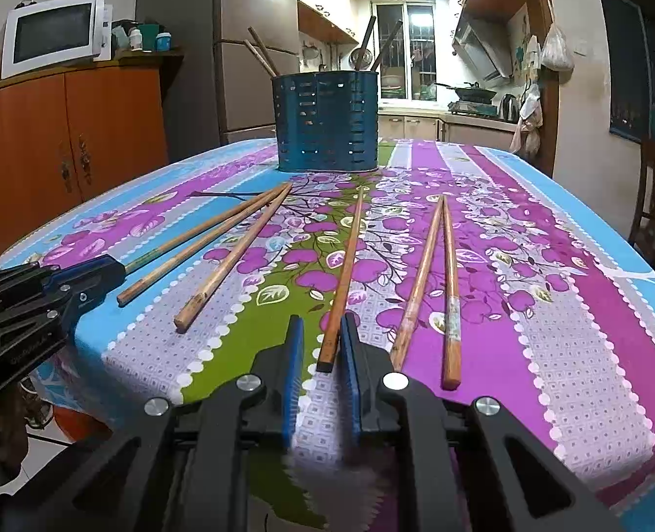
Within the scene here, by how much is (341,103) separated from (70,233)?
0.384 meters

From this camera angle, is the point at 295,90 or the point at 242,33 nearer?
the point at 295,90

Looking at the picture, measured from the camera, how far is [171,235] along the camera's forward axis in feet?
0.786

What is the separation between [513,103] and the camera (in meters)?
1.485

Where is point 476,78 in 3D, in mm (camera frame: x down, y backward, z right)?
(-1994, -2489, 1621)

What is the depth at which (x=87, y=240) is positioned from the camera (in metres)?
0.242

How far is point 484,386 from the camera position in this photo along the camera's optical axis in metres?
0.101

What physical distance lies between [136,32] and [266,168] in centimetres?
87.4

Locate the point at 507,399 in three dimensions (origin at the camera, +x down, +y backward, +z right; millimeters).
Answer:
(52, -93, 70)

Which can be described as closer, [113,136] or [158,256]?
[158,256]

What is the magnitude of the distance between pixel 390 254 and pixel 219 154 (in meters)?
0.588

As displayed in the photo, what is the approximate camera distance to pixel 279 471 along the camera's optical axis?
0.261 ft

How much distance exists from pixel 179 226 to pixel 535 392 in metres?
0.286

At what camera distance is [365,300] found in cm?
15.5

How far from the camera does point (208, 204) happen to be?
1.008 feet

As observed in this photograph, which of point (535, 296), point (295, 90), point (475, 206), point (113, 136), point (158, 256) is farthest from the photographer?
point (113, 136)

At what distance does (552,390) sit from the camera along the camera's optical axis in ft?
0.300

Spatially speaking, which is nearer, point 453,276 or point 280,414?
point 280,414

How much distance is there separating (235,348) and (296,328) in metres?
0.036

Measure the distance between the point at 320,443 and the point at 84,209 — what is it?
489mm

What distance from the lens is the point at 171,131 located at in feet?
3.419

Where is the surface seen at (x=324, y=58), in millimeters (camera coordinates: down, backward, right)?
(-2346, -2822, -26)

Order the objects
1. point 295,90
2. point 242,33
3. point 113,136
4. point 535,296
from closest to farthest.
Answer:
point 535,296
point 295,90
point 113,136
point 242,33
